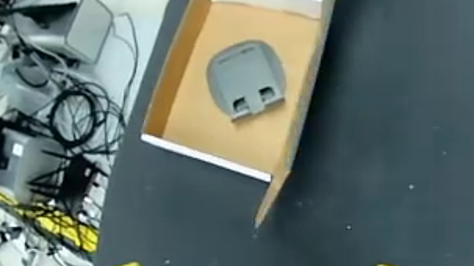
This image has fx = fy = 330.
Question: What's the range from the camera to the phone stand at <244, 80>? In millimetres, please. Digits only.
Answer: 343

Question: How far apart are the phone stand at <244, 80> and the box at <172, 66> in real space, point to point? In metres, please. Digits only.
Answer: 0.083

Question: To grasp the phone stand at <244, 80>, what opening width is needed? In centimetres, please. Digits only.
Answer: 8.1

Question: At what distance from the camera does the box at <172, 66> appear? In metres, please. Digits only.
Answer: 0.349

